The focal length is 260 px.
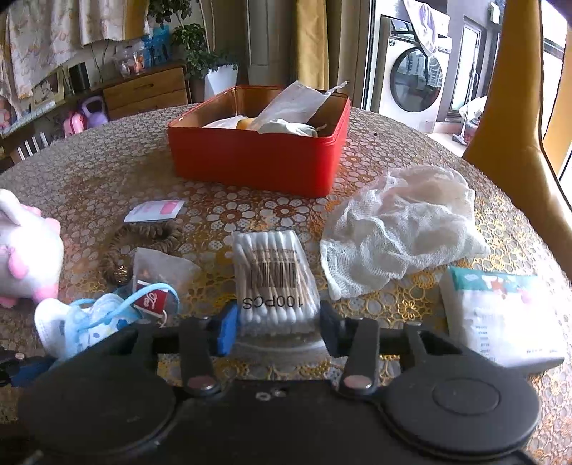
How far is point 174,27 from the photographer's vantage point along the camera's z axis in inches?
45.58

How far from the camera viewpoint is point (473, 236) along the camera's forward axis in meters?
0.174

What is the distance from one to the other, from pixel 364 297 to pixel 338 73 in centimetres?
143.2

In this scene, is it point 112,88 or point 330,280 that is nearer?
point 330,280

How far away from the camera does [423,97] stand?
1.402 meters

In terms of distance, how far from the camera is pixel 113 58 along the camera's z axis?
1.163 m

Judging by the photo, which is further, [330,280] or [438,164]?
[438,164]

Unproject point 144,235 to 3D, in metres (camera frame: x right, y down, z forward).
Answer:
(-0.121, -0.006, 0.217)

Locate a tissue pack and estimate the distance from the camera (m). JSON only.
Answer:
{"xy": [501, 314], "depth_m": 0.130}

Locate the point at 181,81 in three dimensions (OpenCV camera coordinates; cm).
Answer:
(-56.2, -92.7, 124.8)

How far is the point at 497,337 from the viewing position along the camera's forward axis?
120 mm

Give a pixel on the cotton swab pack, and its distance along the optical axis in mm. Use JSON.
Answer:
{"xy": [273, 275], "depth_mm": 139}

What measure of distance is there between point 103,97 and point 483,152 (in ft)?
5.843

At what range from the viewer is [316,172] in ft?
0.761

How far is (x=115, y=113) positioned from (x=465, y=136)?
8.423 ft

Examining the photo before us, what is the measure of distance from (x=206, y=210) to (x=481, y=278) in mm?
240

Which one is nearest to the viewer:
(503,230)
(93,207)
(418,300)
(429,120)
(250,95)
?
(418,300)

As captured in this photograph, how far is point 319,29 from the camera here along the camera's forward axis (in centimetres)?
104.5

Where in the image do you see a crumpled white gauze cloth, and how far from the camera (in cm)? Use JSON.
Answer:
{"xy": [400, 229], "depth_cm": 19.2}

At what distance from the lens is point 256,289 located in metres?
0.133
